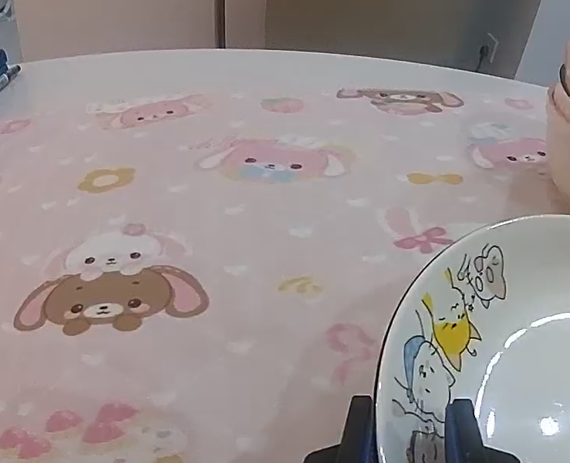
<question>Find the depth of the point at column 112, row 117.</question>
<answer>approx. 0.329 metres</answer>
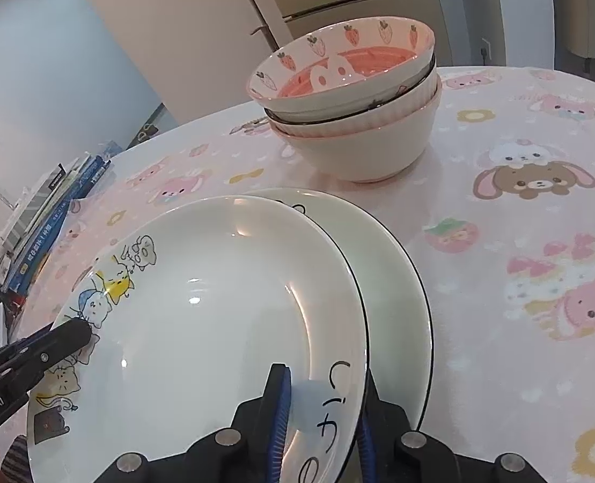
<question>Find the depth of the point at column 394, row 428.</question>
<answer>approx. 0.075 metres</answer>
